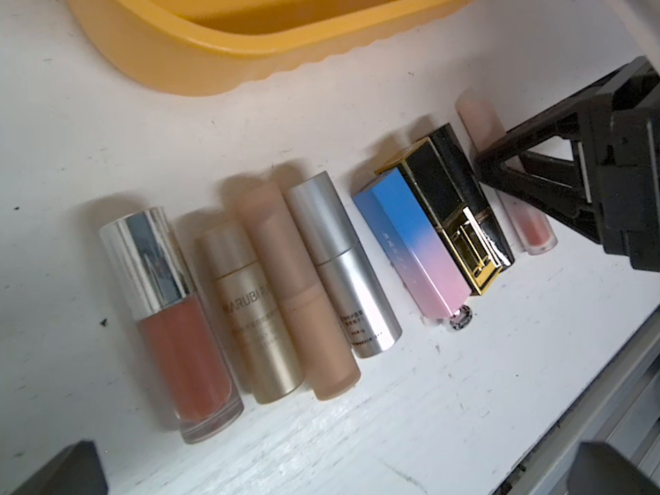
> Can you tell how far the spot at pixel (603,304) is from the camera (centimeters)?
approx. 31.0cm
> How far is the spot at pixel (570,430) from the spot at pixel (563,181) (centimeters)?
approx. 13.9cm
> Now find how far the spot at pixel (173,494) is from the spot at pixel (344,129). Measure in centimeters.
approx. 15.8cm
